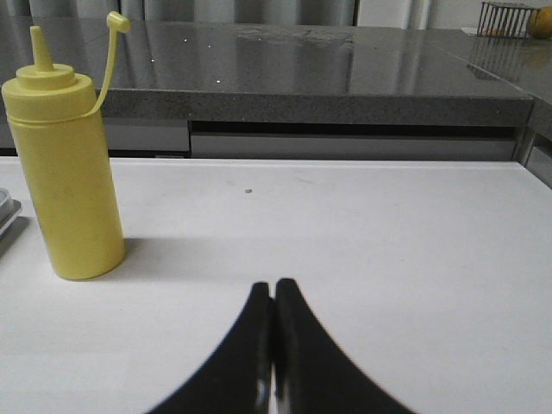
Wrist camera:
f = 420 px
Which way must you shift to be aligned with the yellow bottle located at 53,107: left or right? left
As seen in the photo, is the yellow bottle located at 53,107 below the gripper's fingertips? no
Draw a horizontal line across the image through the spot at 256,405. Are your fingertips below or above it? above
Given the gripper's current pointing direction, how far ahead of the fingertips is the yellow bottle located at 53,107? about 0.198 m
